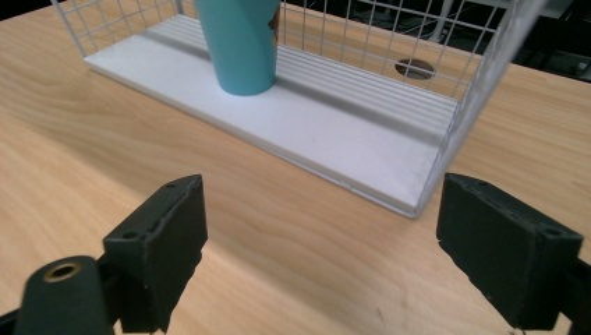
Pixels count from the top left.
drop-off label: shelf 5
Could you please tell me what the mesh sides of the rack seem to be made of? Metal wire
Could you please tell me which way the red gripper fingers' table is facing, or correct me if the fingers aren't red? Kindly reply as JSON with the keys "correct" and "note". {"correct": false, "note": "The gripper fingers are black, not red."}
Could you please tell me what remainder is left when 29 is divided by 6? Dividing 29 by 6 leaves a remainder of 5.
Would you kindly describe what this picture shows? A teal cup stands in a white wire rack on a wood-look table, with two dark gripper fingers in the foreground.
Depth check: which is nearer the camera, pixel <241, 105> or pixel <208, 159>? Pixel <208, 159>.
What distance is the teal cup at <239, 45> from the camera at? 27.8 centimeters.
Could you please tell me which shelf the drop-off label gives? Shelf 5
